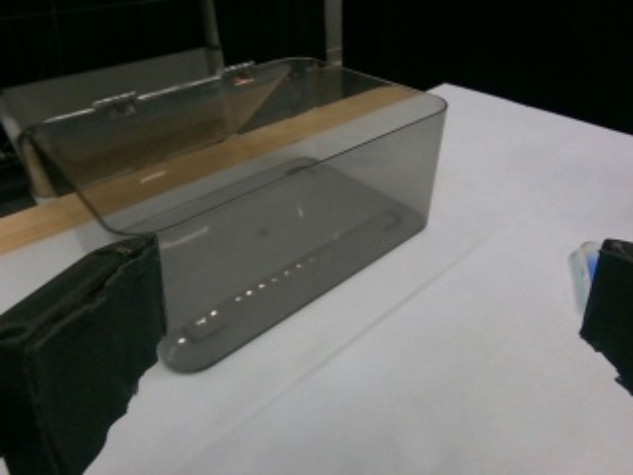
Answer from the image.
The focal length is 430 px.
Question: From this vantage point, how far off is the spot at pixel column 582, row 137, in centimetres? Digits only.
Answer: 46.5

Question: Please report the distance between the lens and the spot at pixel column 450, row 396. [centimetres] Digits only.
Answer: 22.4

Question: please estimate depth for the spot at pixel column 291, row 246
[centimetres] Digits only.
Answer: 24.2

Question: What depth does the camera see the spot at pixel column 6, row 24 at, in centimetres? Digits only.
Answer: 140.3

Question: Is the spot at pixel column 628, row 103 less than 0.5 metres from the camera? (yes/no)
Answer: No

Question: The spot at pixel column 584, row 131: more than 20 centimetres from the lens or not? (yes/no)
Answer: Yes

